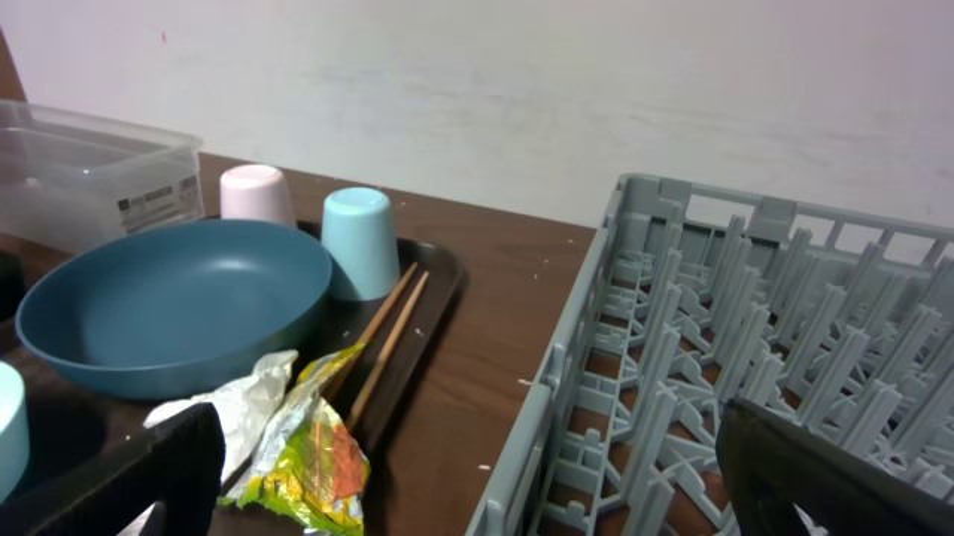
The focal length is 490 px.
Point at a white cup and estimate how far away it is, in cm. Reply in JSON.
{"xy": [254, 185], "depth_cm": 43.9}
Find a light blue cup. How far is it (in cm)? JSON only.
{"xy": [359, 240], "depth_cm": 40.7}
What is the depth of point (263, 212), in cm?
44.7
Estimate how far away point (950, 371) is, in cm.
29.4
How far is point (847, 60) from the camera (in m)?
0.462
